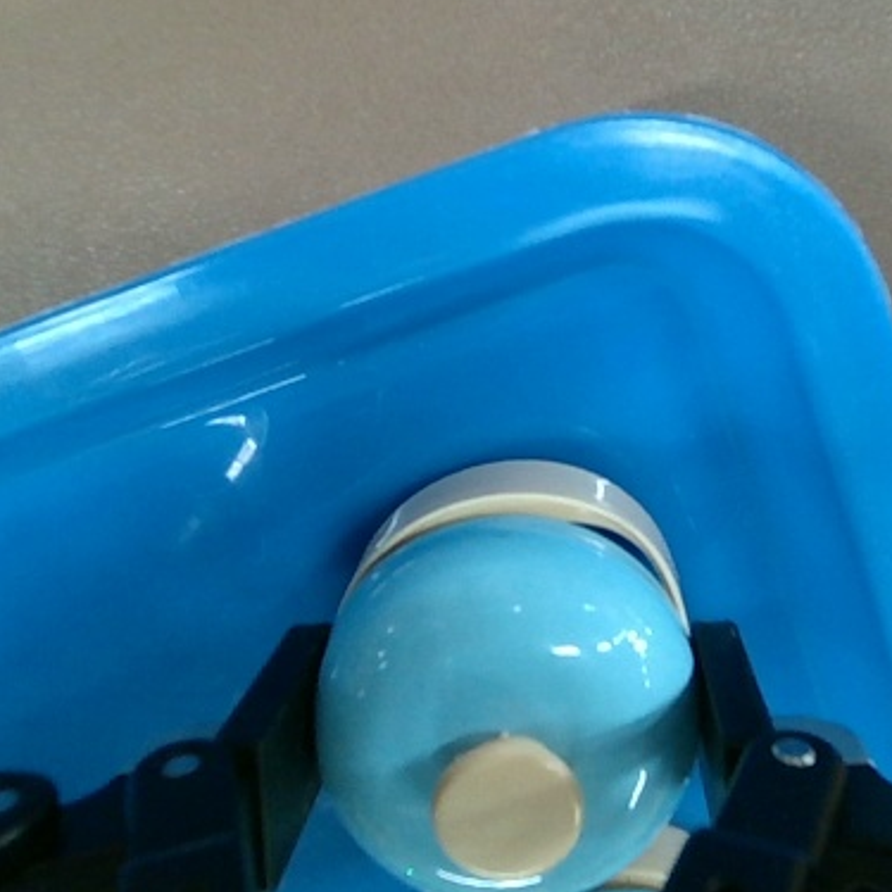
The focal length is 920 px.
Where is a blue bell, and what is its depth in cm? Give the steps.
Location: (495, 693)
Edges: (319, 676), (693, 676)
Size in the image = 693 - 319 = 374 px
True size ≈ 5.3 cm
Depth = focal length · true size / size in the image = 920 · 5.3 / 374 = 13.0 cm
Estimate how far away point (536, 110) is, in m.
0.15
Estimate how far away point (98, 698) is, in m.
0.17
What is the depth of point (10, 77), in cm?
15.2
